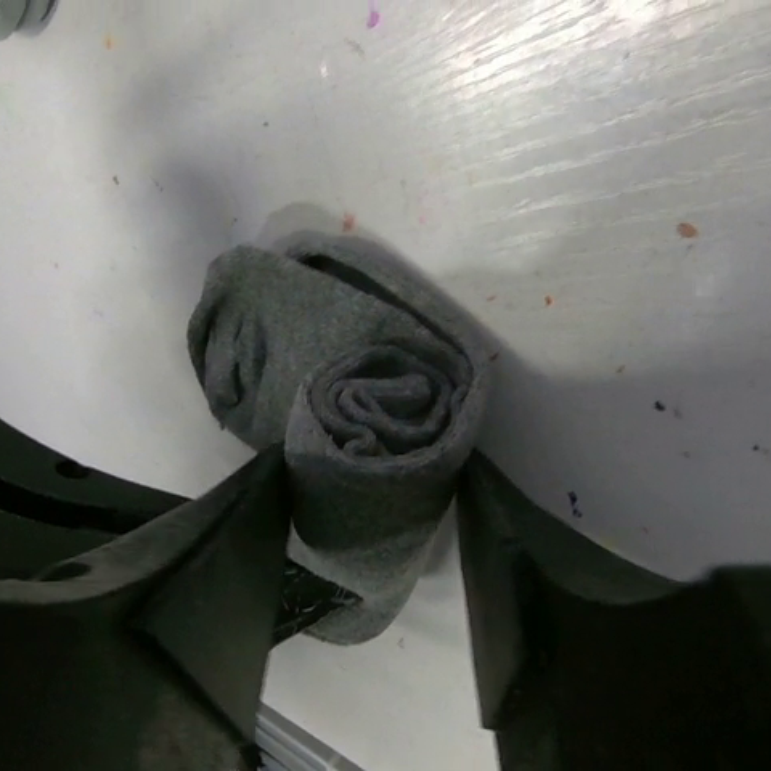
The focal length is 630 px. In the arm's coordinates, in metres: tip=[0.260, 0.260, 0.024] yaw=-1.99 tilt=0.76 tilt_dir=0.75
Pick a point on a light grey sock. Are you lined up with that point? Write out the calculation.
Light grey sock: at (325, 349)
Where the gripper would land if it went straight down: (416, 429)
Gap right in the image: about -0.018 m
Gap up in the image: about 0.023 m
Image right, in the arm's axes = (cos(yaw), sin(yaw)) = (cos(-1.99), sin(-1.99)) = (-0.407, -0.913)
Image up, in the arm's axes = (-sin(yaw), cos(yaw)) = (0.913, -0.407)
Move = gap right * image right + gap up * image up = -0.018 * (-0.407, -0.913) + 0.023 * (0.913, -0.407) = (0.028, 0.007) m
Goal = tip + move = (0.260, 0.260) + (0.028, 0.007) = (0.288, 0.267) m
Length of the move = sqrt(0.028^2 + 0.007^2) = 0.029 m
Lined up (within 0.02 m)? 0.029 >= 0.02, so no
